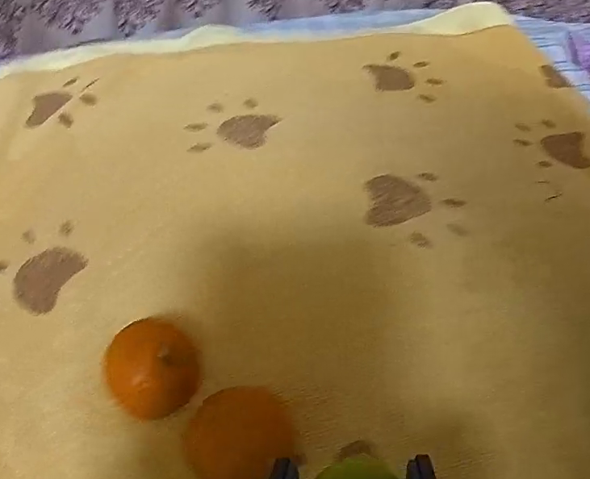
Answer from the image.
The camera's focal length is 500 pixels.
Range to point column 514, row 312? Reply in plain English.
The camera sees point column 514, row 312 at a depth of 214 mm.
Determine whether point column 504, row 64 is positioned at a distance of less than 600 mm from the camera. True or false?
True
How far does the camera sit from point column 442, row 444? Reply in plain English.
The scene depth at point column 442, row 444 is 170 mm.
Which is farther from the spot the photo was taken from, point column 499, row 389 or point column 212, row 276? Reply in plain English.
When point column 499, row 389 and point column 212, row 276 are compared by camera distance, the farther is point column 212, row 276.
Point column 232, row 231 further away than point column 520, row 44? True or false?
False
Give me the direct distance from point column 499, row 389 to point column 514, row 312. Reply in plain English.
The Euclidean distance from point column 499, row 389 to point column 514, row 312 measures 44 mm.
